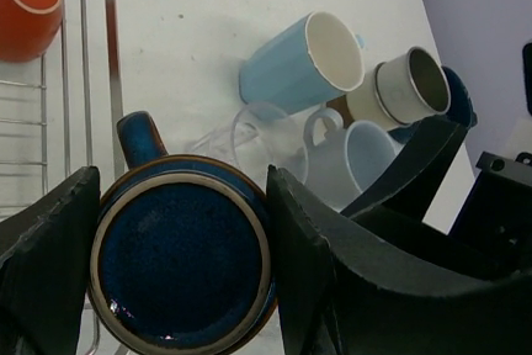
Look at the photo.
(1) Moving sideways, through which edge could the orange mug near (15, 5) leave the frame after the shorter trip: left or right?
Solution: left
(2) To shift a zoomed-in viewing window from the dark blue mug near (181, 280) over to the grey-blue cup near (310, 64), would the window move left or right?
Solution: right
(3) If you sort the orange mug near (15, 5) and the grey-blue cup by x ascending, which is at index 0, the orange mug near (15, 5) or the grey-blue cup?
Solution: the orange mug
(4) Does `assert z(the grey-blue cup) >= z(the dark blue mug near (181, 280))` pass, with z the distance along the camera's optical axis?
Solution: yes
(5) Discarding the one that sits higher in the picture, which of the grey-blue cup or the orange mug near (15, 5) is kept?
Solution: the grey-blue cup
(6) To make 'the dark blue mug near (181, 280) is ___ the camera than the grey-blue cup' true, which would you put in the blank, closer to or farther from?
Solution: closer to
